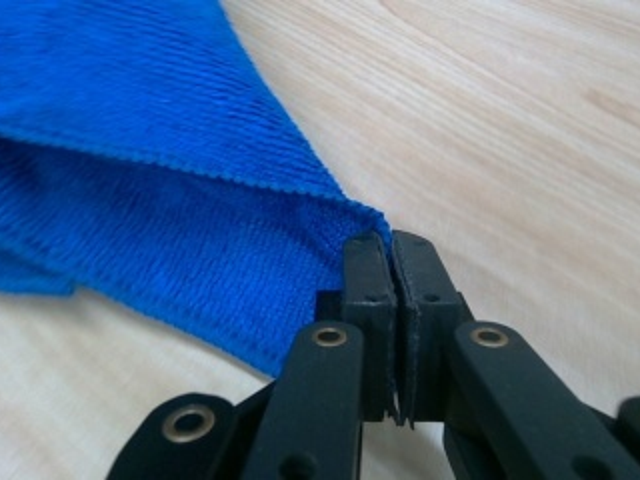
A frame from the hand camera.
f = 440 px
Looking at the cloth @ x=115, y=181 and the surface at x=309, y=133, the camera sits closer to the cloth @ x=115, y=181.
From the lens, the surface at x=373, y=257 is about 3.6 inches away.
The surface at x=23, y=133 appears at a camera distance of 4.7 inches.
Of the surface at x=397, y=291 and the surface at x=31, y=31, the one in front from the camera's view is the surface at x=397, y=291.
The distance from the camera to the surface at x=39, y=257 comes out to 4.2 inches.
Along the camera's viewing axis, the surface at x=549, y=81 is 5.8 inches out.
